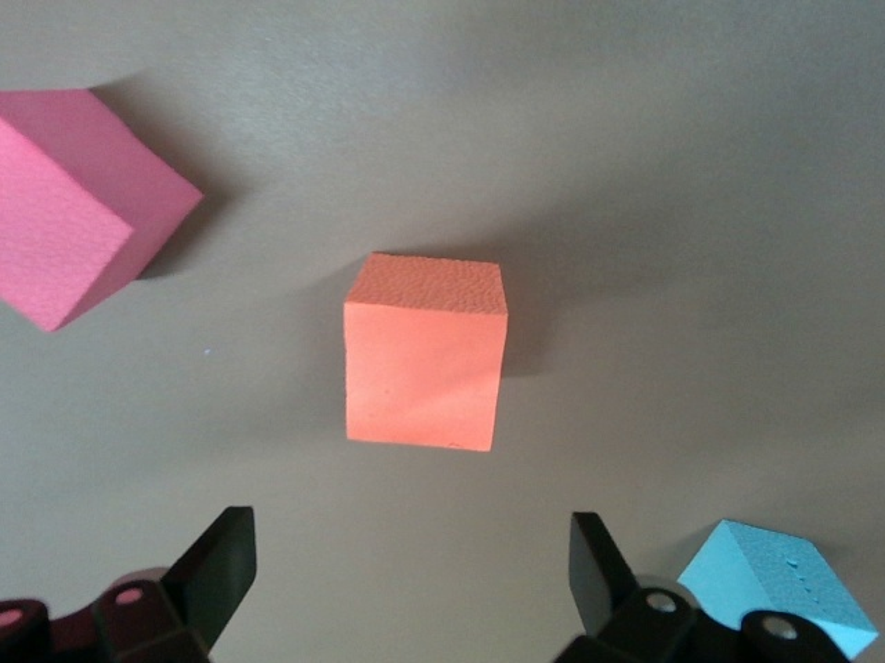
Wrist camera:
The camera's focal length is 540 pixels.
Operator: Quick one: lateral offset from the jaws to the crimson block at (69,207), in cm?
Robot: Estimate: 12.0 cm to the left.
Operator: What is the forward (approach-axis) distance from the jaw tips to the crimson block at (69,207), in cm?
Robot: About 2.8 cm, forward only.
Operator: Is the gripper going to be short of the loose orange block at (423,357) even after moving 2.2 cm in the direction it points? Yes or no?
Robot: yes
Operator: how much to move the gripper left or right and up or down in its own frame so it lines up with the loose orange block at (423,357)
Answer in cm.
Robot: Shift 0.2 cm to the right and 5.1 cm up.
